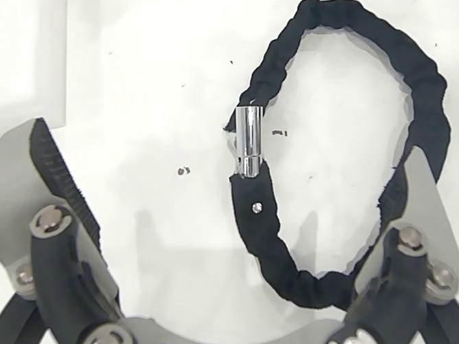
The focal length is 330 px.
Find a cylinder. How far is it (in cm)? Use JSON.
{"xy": [248, 142], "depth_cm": 22.9}
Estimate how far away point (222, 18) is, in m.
0.309
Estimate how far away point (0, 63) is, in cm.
25.3
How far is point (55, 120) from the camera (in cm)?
26.2
